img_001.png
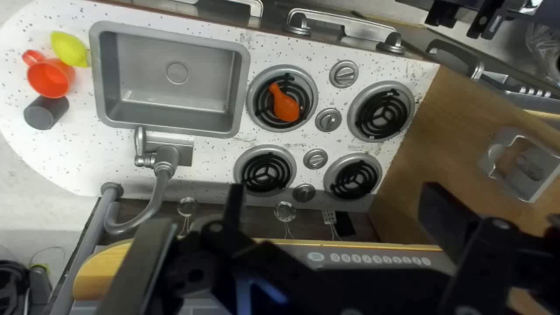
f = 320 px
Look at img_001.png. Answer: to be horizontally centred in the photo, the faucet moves right.
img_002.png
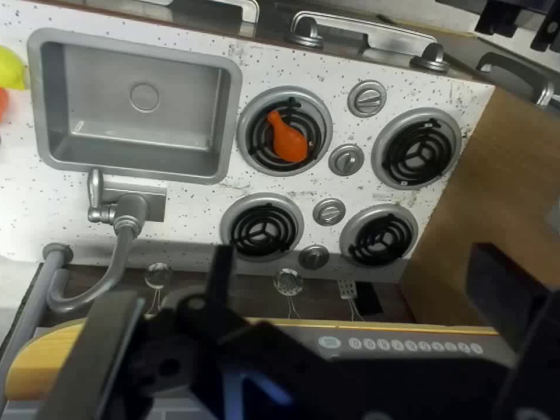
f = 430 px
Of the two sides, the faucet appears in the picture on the left.
